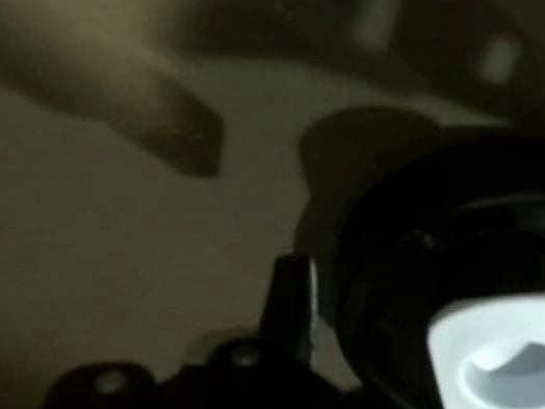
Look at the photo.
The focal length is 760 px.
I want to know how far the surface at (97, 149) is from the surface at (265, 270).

~5.6 cm

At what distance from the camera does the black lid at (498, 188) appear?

~15.9 cm

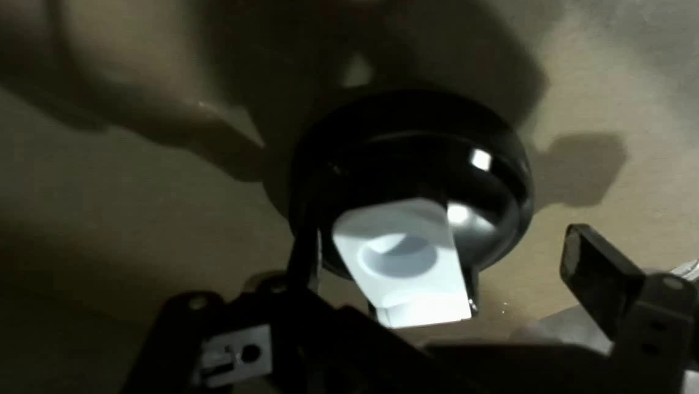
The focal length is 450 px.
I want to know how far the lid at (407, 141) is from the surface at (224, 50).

~6.4 cm

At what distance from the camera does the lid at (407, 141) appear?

~14.0 cm

